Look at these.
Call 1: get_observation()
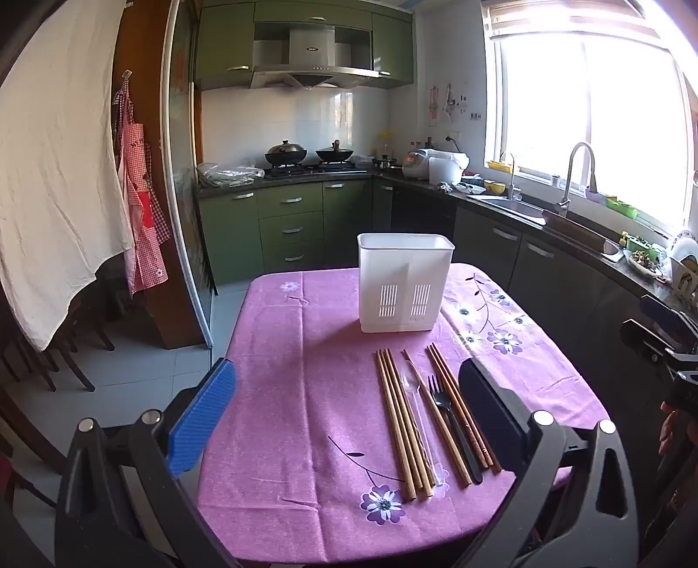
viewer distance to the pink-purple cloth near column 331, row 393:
348 millimetres
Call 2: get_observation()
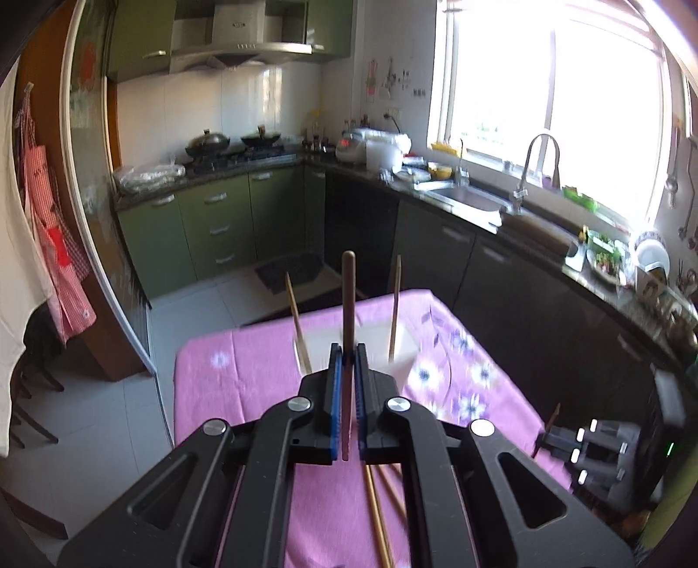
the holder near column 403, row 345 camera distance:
312 millimetres
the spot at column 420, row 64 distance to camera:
1242 millimetres
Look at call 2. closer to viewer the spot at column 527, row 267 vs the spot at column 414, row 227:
The spot at column 527, row 267
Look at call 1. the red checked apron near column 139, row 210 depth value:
882 millimetres
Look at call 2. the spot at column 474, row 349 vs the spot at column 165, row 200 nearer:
The spot at column 474, row 349
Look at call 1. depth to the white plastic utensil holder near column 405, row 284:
406 millimetres
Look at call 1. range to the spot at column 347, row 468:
250 millimetres
